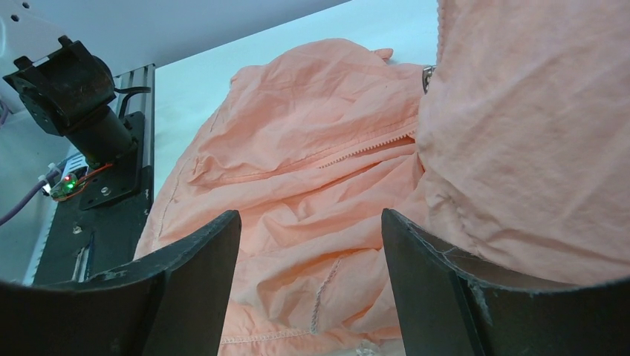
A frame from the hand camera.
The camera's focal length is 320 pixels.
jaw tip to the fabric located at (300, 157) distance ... 18 cm
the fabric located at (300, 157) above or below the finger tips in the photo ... above
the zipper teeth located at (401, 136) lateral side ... right
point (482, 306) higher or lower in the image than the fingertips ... lower
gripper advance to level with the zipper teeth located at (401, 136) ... 15 cm
